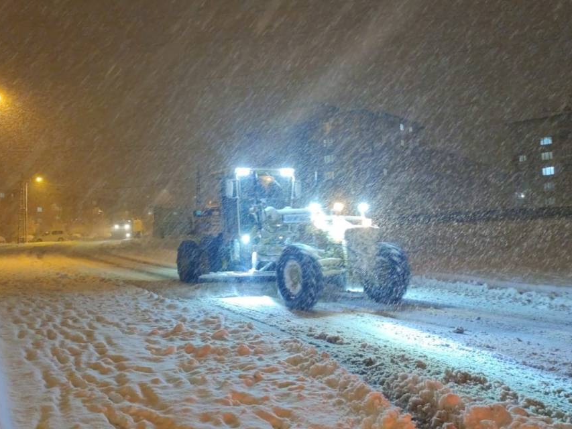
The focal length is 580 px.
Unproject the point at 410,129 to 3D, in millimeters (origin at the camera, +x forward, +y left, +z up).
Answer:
(56133, -11875, 8187)

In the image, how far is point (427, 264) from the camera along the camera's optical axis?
21.9m

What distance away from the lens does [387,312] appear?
1052 centimetres

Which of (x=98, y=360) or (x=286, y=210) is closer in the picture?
(x=98, y=360)

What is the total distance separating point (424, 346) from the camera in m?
7.71

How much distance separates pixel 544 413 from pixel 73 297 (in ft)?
30.5

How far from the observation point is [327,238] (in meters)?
12.3

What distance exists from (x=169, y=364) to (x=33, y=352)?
5.83 feet

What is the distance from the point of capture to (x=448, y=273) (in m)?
17.9

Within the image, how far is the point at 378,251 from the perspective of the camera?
1195 centimetres

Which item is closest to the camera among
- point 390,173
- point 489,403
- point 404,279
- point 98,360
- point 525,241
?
point 489,403

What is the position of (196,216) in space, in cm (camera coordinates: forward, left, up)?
(1561, 246, -6)

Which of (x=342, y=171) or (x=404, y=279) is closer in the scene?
(x=404, y=279)

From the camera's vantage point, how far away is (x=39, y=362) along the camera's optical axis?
6159 mm

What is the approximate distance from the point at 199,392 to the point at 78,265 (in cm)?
1786

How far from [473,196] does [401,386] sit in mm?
37488

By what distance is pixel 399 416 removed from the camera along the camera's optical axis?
14.8 ft

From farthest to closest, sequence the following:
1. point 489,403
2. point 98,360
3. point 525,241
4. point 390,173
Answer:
point 390,173 → point 525,241 → point 98,360 → point 489,403

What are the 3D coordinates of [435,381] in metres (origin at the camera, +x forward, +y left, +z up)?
(5.51, -1.39, -1.57)

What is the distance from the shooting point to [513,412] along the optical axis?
4838 millimetres

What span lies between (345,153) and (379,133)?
765 cm

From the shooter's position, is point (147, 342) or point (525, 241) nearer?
point (147, 342)

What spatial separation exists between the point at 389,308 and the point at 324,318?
173 cm
